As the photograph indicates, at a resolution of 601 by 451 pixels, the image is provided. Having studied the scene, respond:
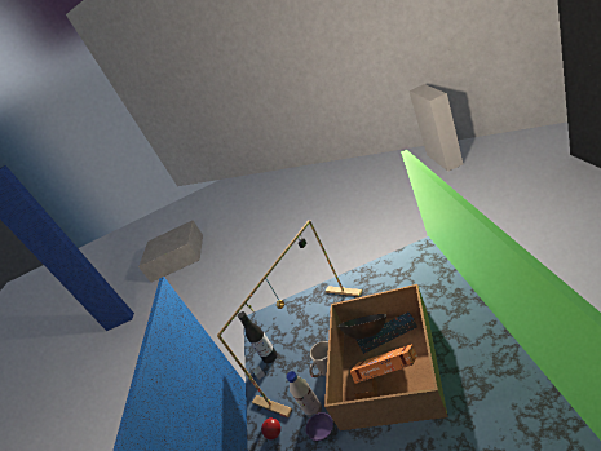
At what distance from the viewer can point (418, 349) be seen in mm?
1282

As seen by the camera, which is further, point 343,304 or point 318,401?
point 343,304

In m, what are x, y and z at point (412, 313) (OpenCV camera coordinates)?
(0.383, 0.308, 1.412)

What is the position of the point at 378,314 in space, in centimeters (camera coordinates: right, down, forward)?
(25.9, 30.7, 138.4)

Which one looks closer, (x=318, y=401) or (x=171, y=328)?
(x=318, y=401)

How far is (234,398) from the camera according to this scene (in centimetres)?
177.6

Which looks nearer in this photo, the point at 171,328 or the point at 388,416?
the point at 388,416

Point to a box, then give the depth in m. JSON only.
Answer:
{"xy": [384, 363], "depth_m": 1.144}

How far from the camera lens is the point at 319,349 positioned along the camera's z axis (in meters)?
1.372

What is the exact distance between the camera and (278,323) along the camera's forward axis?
1.653 m

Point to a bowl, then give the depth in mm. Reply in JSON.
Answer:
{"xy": [365, 328], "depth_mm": 1264}

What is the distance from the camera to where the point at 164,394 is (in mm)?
1276

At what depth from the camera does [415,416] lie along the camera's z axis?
1.087 meters

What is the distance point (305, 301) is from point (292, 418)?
0.525 m

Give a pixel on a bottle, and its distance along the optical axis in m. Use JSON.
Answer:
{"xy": [304, 394], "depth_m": 1.182}

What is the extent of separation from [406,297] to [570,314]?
61.3 centimetres

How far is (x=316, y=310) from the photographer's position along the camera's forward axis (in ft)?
5.337

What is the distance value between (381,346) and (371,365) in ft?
0.650

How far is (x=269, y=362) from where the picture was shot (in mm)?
1488

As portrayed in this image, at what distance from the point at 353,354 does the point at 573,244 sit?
1629 mm
